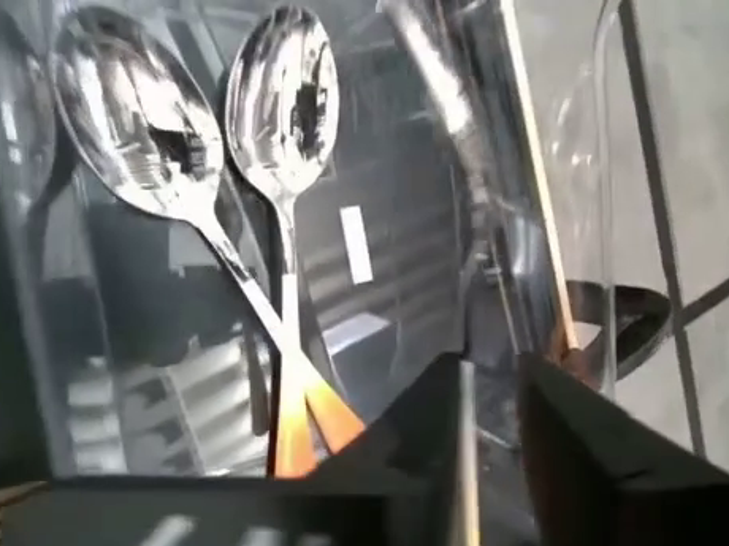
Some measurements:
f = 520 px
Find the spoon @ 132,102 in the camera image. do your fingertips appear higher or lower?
lower

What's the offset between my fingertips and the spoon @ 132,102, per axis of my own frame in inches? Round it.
4 inches to the left, 2 inches up and 3 inches forward

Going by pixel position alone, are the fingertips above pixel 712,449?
yes

